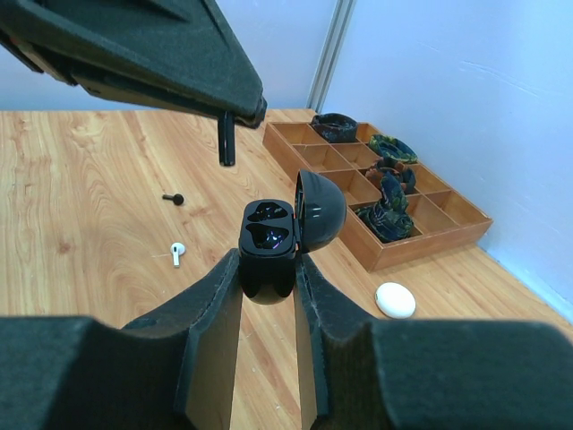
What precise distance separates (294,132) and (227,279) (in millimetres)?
601

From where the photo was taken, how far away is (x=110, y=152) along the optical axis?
1.799 feet

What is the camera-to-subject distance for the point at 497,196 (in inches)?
23.09

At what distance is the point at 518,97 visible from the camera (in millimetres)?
534

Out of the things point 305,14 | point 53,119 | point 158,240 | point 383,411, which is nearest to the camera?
point 383,411

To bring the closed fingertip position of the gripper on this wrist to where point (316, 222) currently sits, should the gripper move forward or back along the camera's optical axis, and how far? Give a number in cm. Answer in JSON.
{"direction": "back", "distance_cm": 3.3}

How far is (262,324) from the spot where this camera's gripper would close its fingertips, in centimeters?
24.7

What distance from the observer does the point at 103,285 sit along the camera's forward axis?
1.194 feet

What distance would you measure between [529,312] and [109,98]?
0.581 metres

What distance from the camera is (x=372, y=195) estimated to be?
22.28 inches

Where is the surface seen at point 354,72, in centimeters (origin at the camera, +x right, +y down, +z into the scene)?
(16.4, -32.9, 81.2)

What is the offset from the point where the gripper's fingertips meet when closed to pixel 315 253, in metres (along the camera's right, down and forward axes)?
(0.050, 0.036, 0.335)

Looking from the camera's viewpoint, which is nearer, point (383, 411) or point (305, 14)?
point (383, 411)

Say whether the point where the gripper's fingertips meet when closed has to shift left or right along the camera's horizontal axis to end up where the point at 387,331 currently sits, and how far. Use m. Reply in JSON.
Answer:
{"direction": "right", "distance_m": 0.016}

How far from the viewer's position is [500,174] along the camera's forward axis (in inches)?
22.69

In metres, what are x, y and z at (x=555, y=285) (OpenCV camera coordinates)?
(0.421, 0.113, 0.534)

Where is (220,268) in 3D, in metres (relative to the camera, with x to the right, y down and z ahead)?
(-0.022, 0.019, 0.120)

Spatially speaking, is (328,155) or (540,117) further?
(328,155)

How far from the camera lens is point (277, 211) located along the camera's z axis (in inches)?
5.60

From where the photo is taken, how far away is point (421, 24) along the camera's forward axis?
647 mm

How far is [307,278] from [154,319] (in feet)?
0.161

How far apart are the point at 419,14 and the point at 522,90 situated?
0.246m

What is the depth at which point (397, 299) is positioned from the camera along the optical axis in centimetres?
42.4

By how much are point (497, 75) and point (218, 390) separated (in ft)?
2.115

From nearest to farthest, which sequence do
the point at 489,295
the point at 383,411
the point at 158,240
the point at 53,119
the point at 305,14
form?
the point at 383,411, the point at 158,240, the point at 489,295, the point at 53,119, the point at 305,14

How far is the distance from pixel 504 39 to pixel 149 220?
1.951 ft

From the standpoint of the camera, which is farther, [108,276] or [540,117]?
[540,117]
